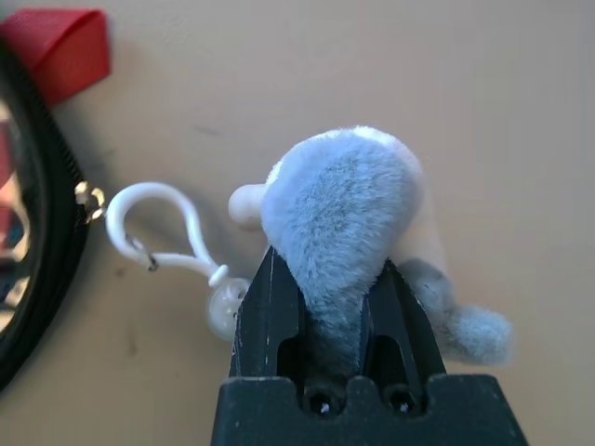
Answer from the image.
Question: How far from the camera would you say the grey plush keychain at (338,209) is? Answer in inches. A rough figure will do. Use a full sentence.
Answer: The grey plush keychain at (338,209) appears at a camera distance of 4in.

Question: Using depth, how far is the grey plush keychain at (338,209) from the spot at pixel (509,383)? Answer in inches. A rough figure will do. Use a full sentence.
Answer: Going straight from the grey plush keychain at (338,209) to the spot at pixel (509,383) covers 6in.

Question: distance camera the spot at pixel (163,160)
Answer in inches. A rough figure will do. Tell me briefly.
Answer: The depth of the spot at pixel (163,160) is 5in.

Question: How far from the camera would you say the spot at pixel (306,30) is? Answer in inches. A rough figure will do. Use a full sentence.
Answer: As far as I can tell, the spot at pixel (306,30) is 6in from the camera.

Question: Please tell me the depth of the spot at pixel (470,200) as seen from the camera. Answer in inches. A rough figure will do. Use a full sentence.
Answer: Seen from the camera, the spot at pixel (470,200) lies at a depth of 6in.

Question: How far does the spot at pixel (310,192) sit from the spot at pixel (163,160)? Answer in inches. A rough figure will do. Reply in plain English.
Answer: Straight-line distance, the spot at pixel (163,160) to the spot at pixel (310,192): 2in.

Question: What's the depth to the spot at pixel (509,383)? Answer in inches. A rough figure will do. Use a full sentence.
Answer: From the lens, the spot at pixel (509,383) is about 7in away.

